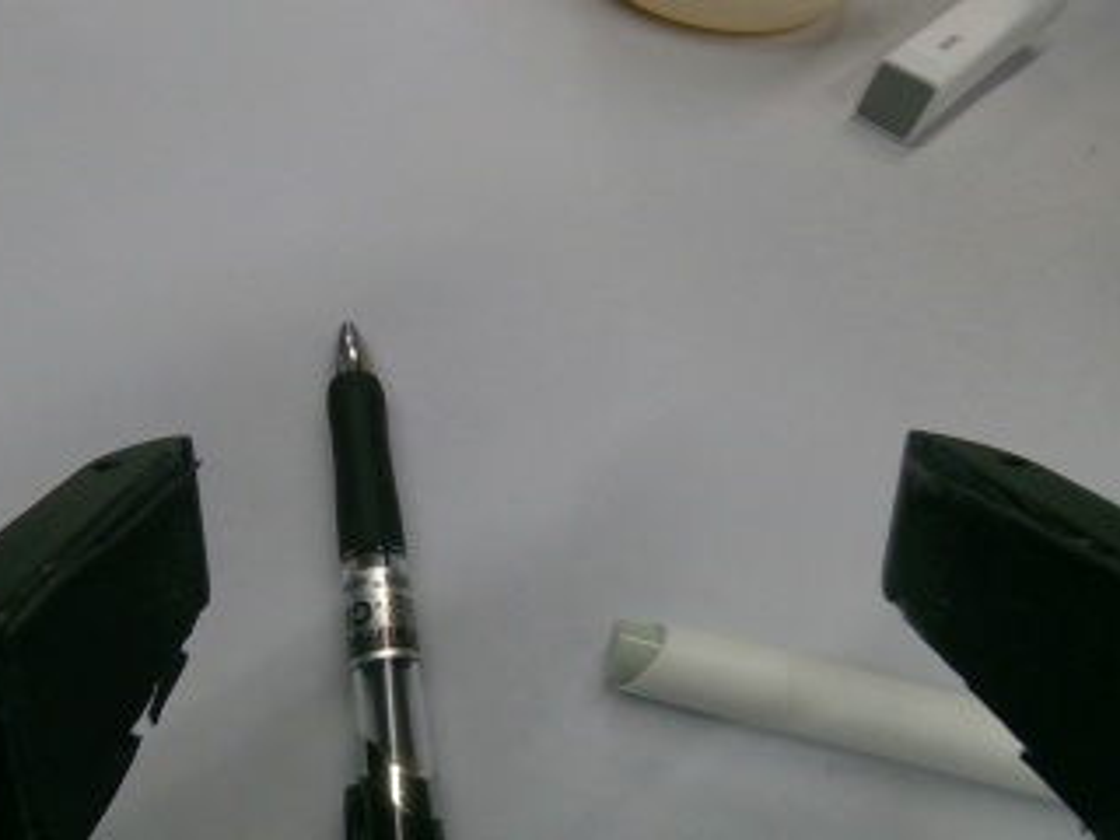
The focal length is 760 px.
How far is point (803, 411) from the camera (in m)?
0.17
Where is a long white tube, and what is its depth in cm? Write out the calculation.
Pixel: (810, 694)
Endpoints: (826, 744), (846, 666)
Size in the image = sqrt((846 - 826)^2 + (744 - 666)^2) = 81 px
True size ≈ 1.3 cm
Depth = focal length * true size / size in the image = 760 * 1.3 / 81 = 12.2 cm
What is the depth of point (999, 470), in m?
0.08
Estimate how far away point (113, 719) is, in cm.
7.0
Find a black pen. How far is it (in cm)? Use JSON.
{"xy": [372, 561], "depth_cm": 13.1}
